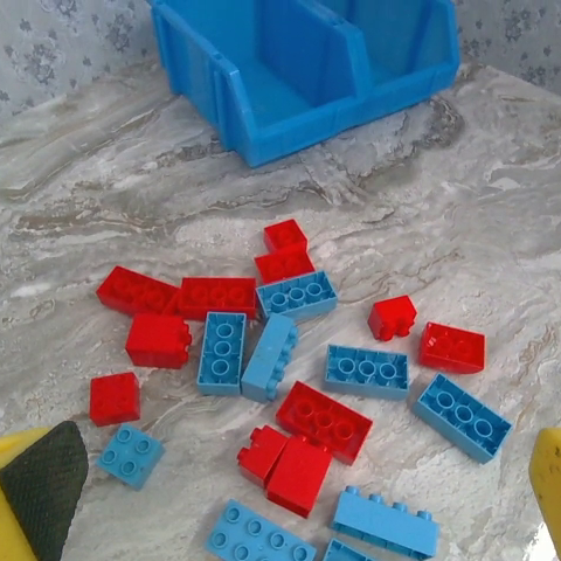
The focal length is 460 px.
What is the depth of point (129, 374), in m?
0.34
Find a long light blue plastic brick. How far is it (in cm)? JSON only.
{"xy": [365, 373], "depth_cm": 36.5}
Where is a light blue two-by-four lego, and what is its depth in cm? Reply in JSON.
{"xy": [219, 371], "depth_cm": 35.7}
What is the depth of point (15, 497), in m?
0.07
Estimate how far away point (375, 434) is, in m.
0.35
